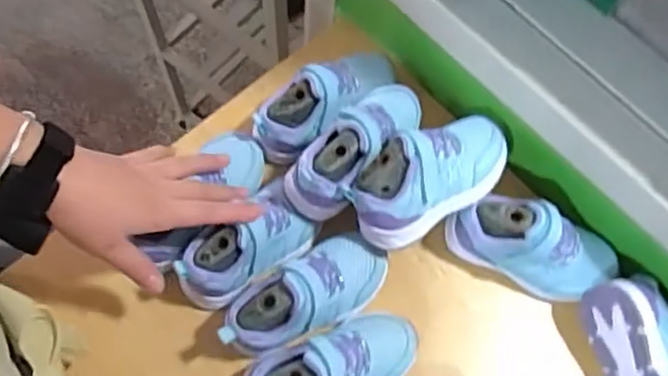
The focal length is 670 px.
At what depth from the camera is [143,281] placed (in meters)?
0.534

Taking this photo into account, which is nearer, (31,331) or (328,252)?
(31,331)

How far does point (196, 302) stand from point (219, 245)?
0.225 feet

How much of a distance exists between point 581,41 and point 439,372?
327mm

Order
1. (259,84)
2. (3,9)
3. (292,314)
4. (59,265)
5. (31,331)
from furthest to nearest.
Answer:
(3,9) > (259,84) > (59,265) > (292,314) > (31,331)

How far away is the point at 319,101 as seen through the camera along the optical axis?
2.011 ft

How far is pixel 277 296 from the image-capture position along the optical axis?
0.546 meters

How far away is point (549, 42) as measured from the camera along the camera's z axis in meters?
0.590

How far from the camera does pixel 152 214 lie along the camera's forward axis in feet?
1.670

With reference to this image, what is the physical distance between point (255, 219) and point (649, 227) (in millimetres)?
332

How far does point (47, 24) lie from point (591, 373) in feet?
4.829

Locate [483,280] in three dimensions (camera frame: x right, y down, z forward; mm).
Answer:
(143, 89, 641)

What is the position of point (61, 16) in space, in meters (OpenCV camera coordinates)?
(-0.657, -0.414, 1.608)

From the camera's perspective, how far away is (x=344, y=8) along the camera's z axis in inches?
28.14

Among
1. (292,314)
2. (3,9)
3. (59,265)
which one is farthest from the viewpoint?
(3,9)

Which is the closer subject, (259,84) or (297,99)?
(297,99)

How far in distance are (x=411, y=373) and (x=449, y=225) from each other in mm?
143

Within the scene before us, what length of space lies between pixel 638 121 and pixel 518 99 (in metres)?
0.102

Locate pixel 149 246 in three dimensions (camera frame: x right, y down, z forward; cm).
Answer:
(-15.9, 5.0, 57.5)

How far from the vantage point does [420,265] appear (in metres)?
0.639

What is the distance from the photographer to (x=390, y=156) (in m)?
0.562

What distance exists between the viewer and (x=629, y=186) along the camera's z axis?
0.553 meters

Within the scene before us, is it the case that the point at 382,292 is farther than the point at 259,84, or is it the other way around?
the point at 259,84
